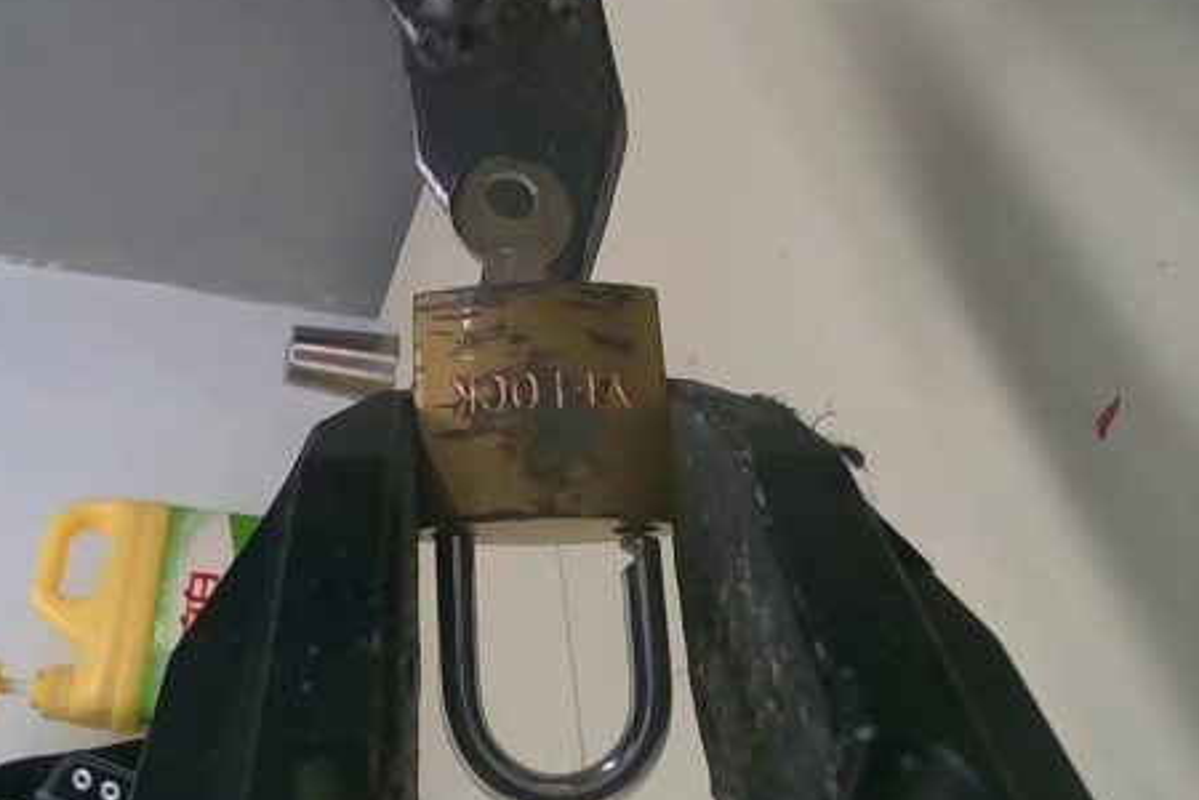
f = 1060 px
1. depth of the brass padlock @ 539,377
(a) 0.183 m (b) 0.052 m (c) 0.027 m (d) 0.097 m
(d)
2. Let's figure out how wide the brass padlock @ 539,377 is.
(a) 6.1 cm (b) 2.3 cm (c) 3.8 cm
(b)
